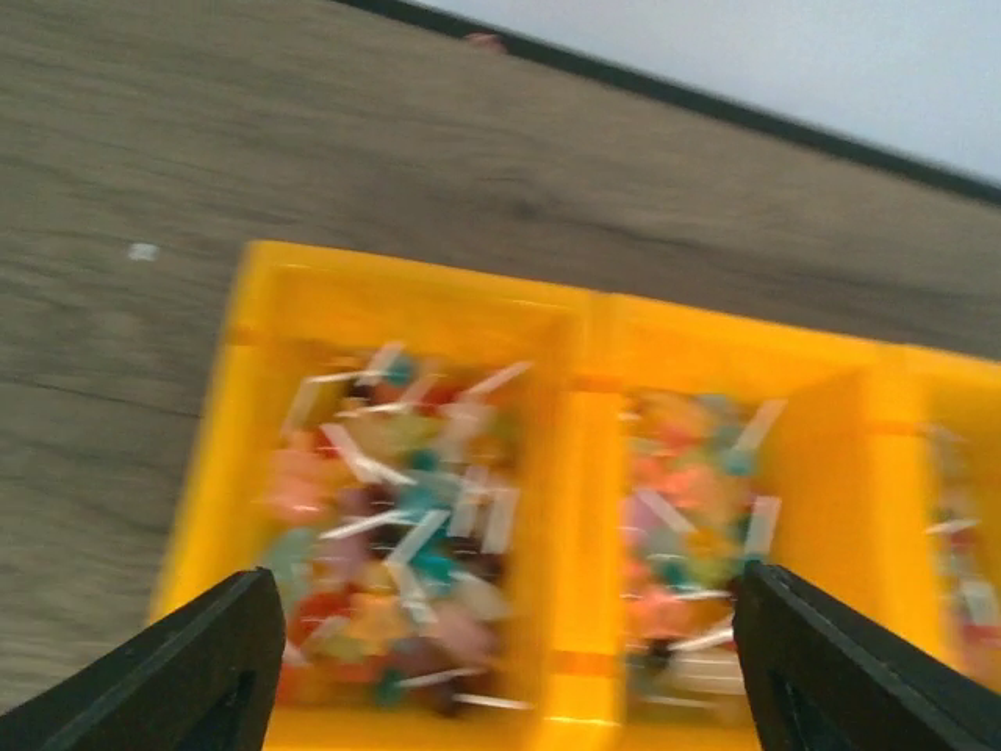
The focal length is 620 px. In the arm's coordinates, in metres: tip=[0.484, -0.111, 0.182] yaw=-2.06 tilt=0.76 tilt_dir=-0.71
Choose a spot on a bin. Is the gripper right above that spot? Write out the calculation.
Bin: pixel (576, 517)
Spot straight below the gripper: (432, 585)
Offset right in the image ≈ 0.041 m
Offset up in the image ≈ 0.022 m
Image right, in the arm's axes = (cos(yaw), sin(yaw)) = (cos(-2.06), sin(-2.06)) = (-0.470, -0.883)
Image up, in the arm's axes = (-sin(yaw), cos(yaw)) = (0.883, -0.470)
Move = offset right · image right + offset up · image up = 0.041 · (-0.470, -0.883) + 0.022 · (0.883, -0.470) = (0.000, -0.047) m
Goal = tip + move = (0.484, -0.111) + (0.000, -0.047) = (0.484, -0.158) m
Distance to move = √(0.000² + (-0.047)²) = 0.047 m
Lined up (within 0.02 m)? 0.047 ≥ 0.02, so no
